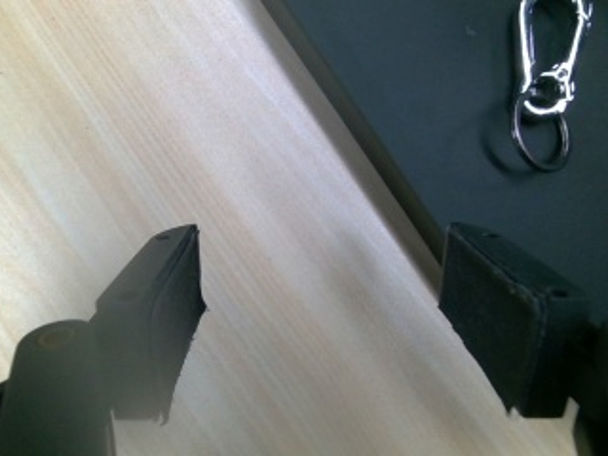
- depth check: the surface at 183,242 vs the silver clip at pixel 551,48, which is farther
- The silver clip at pixel 551,48, by depth.
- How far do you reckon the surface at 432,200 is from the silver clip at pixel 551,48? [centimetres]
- Looks like 7.2 cm.
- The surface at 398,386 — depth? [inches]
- Estimated at 6.2 in.
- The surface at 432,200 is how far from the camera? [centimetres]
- Approximately 15.5 cm.
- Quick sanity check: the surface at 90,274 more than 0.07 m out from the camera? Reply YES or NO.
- YES.
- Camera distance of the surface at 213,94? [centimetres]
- The depth is 15.5 cm.
